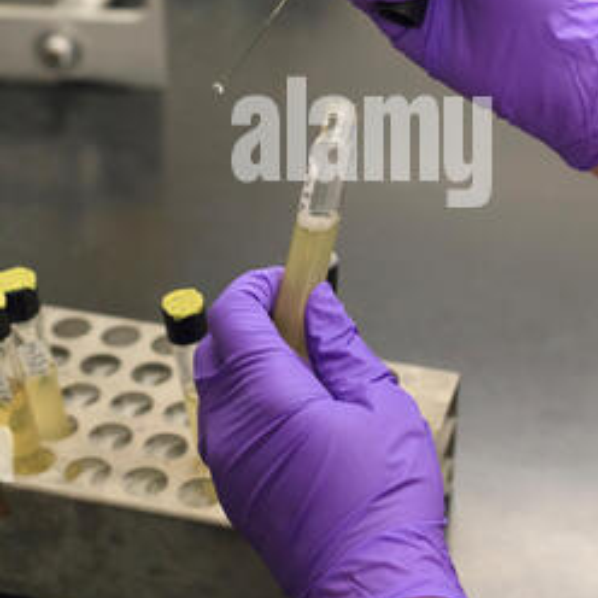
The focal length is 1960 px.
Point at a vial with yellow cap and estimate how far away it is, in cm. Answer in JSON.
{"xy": [184, 343], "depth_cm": 90.7}
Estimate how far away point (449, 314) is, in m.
1.082
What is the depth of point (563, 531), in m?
0.937
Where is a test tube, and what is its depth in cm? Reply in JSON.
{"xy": [317, 220], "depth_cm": 88.3}
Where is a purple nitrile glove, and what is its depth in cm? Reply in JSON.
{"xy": [321, 464], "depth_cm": 84.9}
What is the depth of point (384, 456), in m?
0.853
